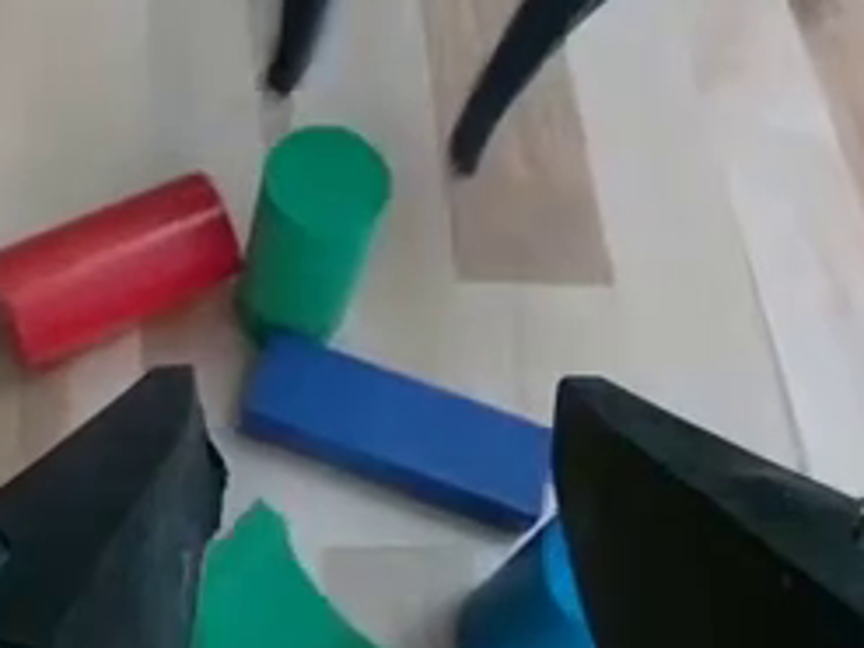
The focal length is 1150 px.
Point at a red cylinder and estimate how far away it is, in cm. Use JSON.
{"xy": [106, 264], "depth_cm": 27.4}
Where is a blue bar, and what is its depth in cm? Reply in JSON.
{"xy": [397, 429], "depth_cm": 27.5}
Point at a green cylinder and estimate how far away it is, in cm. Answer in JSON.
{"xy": [316, 229], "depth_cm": 25.0}
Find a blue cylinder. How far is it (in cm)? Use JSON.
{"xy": [543, 614], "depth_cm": 21.9}
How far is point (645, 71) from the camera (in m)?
0.368
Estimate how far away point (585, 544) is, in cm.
9.7
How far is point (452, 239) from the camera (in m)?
0.324
